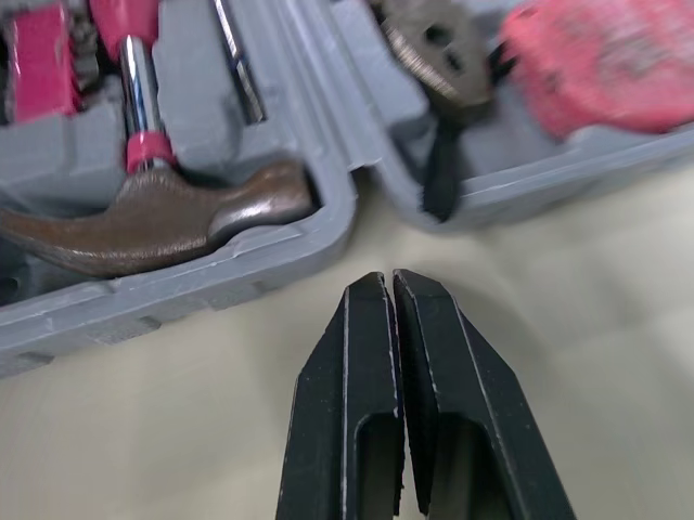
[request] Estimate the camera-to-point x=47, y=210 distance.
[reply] 10.8 cm
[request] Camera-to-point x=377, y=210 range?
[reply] 11.3 cm
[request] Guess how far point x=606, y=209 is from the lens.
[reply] 11.2 cm
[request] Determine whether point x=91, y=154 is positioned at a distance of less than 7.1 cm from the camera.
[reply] No
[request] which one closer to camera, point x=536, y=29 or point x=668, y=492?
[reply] Point x=668, y=492
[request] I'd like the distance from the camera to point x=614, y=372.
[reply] 9.5 cm
